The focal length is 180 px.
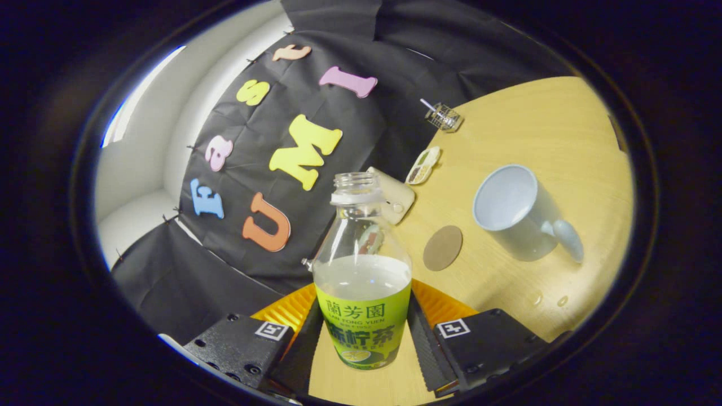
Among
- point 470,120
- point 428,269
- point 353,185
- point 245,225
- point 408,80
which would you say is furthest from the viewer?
point 245,225

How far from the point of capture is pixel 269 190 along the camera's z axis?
828 mm

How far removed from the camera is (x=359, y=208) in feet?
0.31

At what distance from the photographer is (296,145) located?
0.78 metres

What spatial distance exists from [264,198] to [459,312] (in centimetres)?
96.0

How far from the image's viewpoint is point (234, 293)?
702mm

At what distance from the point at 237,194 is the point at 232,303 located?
0.72m

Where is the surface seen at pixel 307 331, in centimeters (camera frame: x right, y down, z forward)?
(-3.0, 7.4, 6.9)

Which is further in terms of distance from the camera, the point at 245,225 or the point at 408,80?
the point at 245,225

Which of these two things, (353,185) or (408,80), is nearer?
(353,185)

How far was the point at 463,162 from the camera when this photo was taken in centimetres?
43.0

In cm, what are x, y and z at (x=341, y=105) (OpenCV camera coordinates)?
(-11.5, -54.4, 71.6)

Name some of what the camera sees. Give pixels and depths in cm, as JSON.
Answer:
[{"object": "brown round coaster", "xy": [442, 247], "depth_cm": 33.6}]

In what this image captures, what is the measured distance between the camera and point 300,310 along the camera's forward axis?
8.6 cm

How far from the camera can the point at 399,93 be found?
0.68 m

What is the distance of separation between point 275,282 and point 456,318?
1.12 meters

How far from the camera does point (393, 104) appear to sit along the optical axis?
2.297 ft

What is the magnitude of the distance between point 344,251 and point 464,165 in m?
0.46
